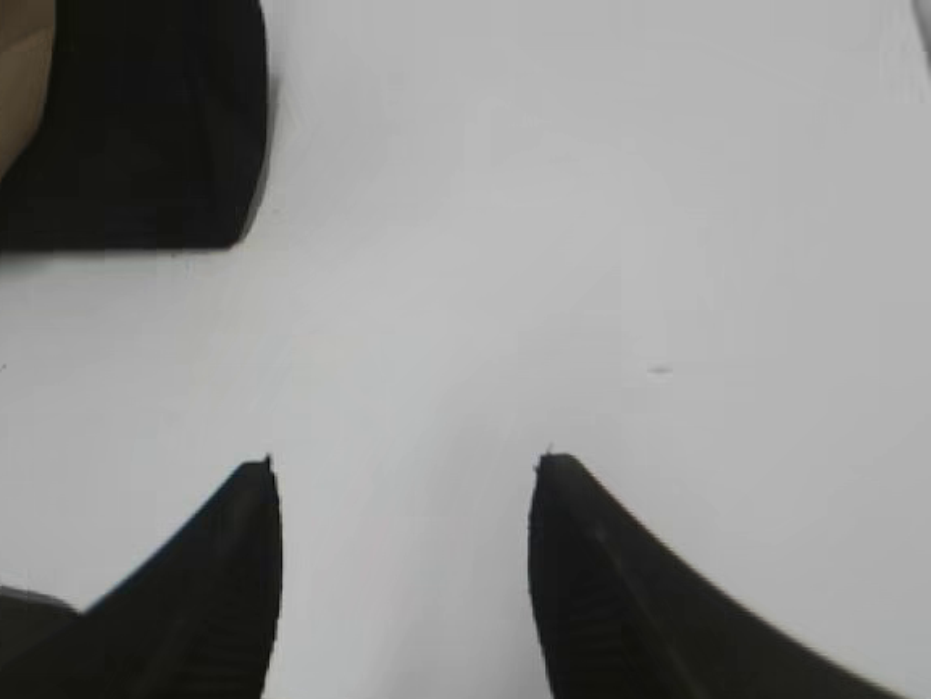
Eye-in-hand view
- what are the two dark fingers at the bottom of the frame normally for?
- They're for grasping and holding objects.
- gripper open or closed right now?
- open
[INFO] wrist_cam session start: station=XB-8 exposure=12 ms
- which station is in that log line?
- XB-8
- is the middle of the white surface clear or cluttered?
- clear, nothing sitting there
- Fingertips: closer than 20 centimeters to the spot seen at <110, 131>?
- No
